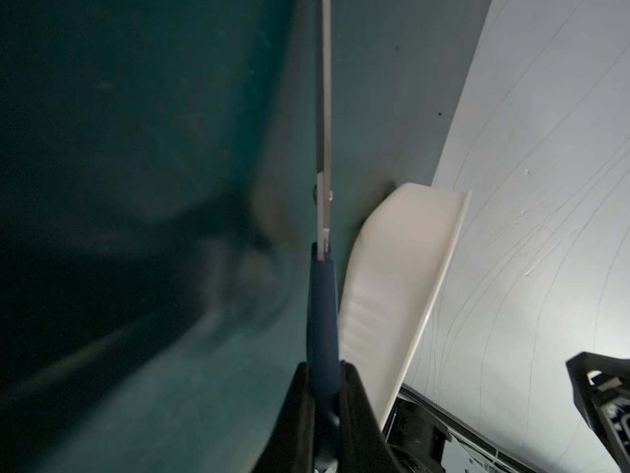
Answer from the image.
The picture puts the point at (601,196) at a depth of 0.431 m.
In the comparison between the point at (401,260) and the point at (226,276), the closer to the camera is the point at (226,276).
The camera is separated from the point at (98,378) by 0.068 m.
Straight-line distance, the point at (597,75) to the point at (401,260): 0.521 m.
